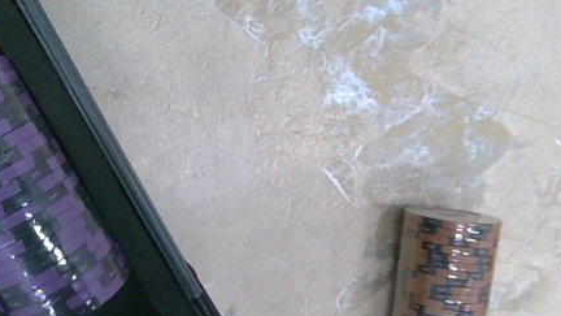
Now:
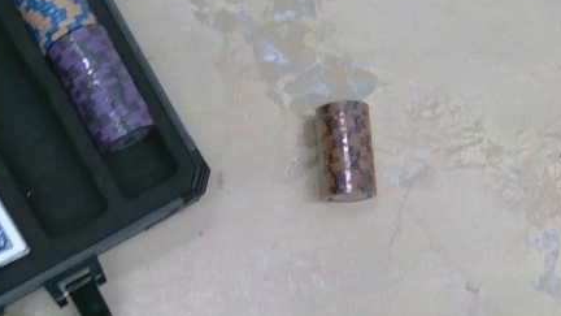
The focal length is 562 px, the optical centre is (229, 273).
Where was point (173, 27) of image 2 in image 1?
[170, 28]
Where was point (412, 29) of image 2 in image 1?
out of view
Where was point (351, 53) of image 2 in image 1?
[481, 89]
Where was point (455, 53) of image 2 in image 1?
out of view
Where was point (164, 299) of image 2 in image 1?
out of view
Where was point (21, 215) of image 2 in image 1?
out of view
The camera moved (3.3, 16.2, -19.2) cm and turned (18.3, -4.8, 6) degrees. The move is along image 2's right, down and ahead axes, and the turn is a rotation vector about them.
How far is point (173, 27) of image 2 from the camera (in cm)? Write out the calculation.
In image 1: (170, 28)
Lens distortion: small
Without the rotation = (170, 28) rotated by (-18.3, 4.8, -6) degrees = (206, 226)
Shift in y = 226 - 27 = 199 px
Pixels from centre = 226 - 273 = -47 px
Depth = (focal length * move down - pixels from centre * move ahead) / shift = (562 * 16.2 - (-47) * (-19.2)) / 199 = (9104.4 - 902.4) / 199 = 8202 / 199 = 41.2 cm
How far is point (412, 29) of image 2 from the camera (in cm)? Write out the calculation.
In image 1: out of view, so can't triangulate
Depth ~ 46.5 cm
